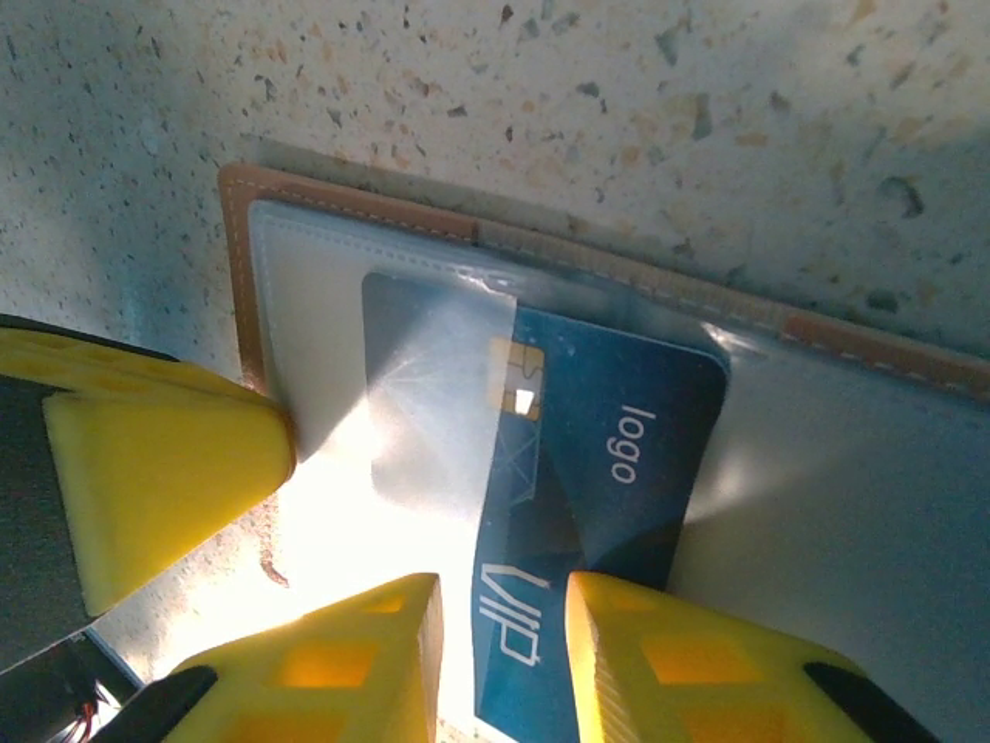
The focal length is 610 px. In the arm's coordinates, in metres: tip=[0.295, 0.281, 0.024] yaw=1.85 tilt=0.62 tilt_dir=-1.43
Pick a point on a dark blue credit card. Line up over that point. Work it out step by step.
Dark blue credit card: at (611, 496)
Spot straight below the gripper: (527, 580)
Offset right in the picture ≈ 0.014 m
Offset up in the picture ≈ 0.020 m
Picture right, in the arm's axes = (cos(yaw), sin(yaw)) = (cos(1.85), sin(1.85)) = (-0.276, 0.961)
Picture up, in the arm's axes = (-sin(yaw), cos(yaw)) = (-0.961, -0.276)
Move = offset right * picture right + offset up * picture up = 0.014 * (-0.276, 0.961) + 0.020 * (-0.961, -0.276) = (-0.023, 0.008) m
New position = tip + move = (0.295, 0.281) + (-0.023, 0.008) = (0.272, 0.289) m
Distance to move = sqrt((-0.023)^2 + 0.008^2) = 0.024 m
Already lined up (within 0.02 m)? 0.024 >= 0.02, so no
